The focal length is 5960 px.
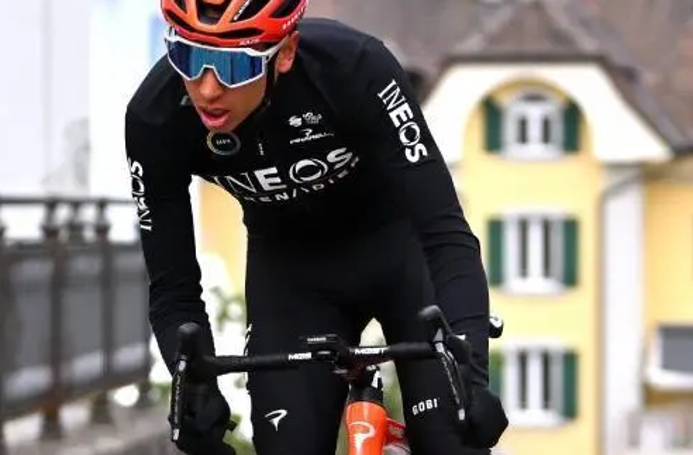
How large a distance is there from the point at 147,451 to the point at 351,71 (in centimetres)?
1746

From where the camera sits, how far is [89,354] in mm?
30967

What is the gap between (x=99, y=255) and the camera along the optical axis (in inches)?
1230

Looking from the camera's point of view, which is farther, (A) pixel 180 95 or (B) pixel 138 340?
(B) pixel 138 340

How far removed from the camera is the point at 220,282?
4795 cm

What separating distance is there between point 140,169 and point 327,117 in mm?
463

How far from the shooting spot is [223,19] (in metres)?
12.0

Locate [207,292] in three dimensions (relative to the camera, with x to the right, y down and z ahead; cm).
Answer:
(-98, 46, 4208)

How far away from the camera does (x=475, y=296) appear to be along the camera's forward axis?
1286 cm

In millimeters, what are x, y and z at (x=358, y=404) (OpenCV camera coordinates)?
(26, 389, 13063)

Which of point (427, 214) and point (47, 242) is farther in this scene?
point (47, 242)

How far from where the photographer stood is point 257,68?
12.2 m

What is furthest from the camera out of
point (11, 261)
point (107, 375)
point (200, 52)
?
point (107, 375)

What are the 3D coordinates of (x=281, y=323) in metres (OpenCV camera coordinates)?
(-0.15, 0.22, 13.54)

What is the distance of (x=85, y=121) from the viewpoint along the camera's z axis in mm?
47367

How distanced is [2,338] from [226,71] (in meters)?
14.3

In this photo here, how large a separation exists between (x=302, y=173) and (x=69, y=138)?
3395cm

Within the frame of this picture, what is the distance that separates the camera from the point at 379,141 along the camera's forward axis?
12989mm

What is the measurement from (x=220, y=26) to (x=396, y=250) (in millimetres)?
1765

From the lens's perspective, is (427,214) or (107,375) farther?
(107,375)

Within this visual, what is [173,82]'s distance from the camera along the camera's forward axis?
42.2 feet

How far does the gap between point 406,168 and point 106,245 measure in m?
18.7

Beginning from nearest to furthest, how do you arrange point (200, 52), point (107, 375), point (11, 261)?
point (200, 52) → point (11, 261) → point (107, 375)
